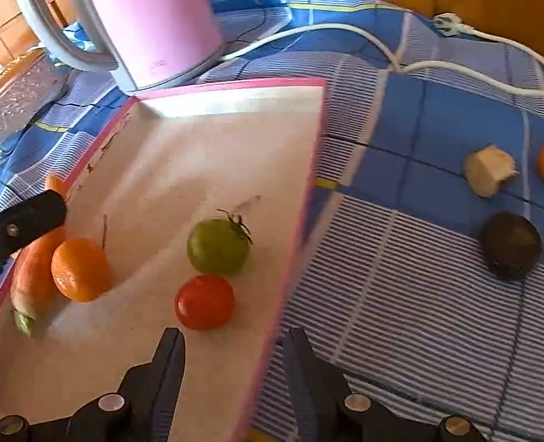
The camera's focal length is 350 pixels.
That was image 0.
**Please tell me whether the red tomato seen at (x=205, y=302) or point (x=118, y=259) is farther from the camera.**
point (x=118, y=259)

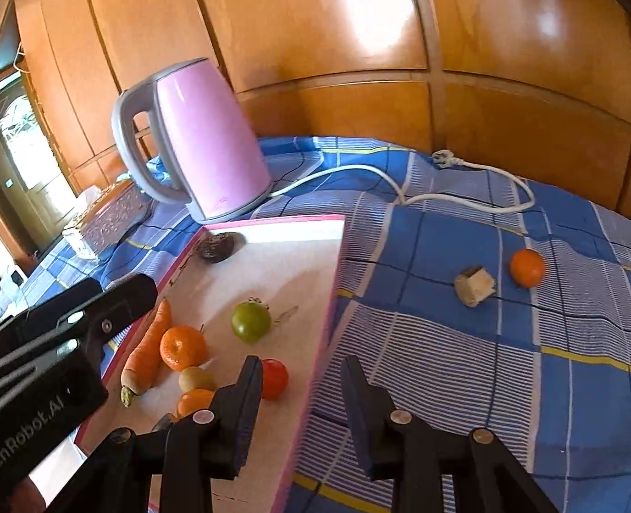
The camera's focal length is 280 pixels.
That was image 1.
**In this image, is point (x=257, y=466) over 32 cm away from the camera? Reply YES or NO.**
NO.

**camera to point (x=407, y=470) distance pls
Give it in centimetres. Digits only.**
5.0

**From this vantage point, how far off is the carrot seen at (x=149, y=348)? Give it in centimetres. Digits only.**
21.5

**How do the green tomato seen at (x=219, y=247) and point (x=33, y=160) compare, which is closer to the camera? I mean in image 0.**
green tomato seen at (x=219, y=247)

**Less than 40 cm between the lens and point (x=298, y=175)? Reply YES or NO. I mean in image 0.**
YES.

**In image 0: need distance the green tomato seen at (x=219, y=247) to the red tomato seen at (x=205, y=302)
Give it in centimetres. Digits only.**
2.9

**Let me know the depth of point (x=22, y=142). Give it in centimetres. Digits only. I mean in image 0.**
39.1

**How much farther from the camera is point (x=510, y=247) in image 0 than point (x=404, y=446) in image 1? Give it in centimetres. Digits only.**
9.9

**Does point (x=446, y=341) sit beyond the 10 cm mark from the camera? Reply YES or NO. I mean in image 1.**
YES.

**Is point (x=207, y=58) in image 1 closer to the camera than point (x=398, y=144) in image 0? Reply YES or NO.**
NO.

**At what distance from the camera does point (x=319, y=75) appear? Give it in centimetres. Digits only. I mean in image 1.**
41.8

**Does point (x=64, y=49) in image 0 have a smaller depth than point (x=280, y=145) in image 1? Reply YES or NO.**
YES.

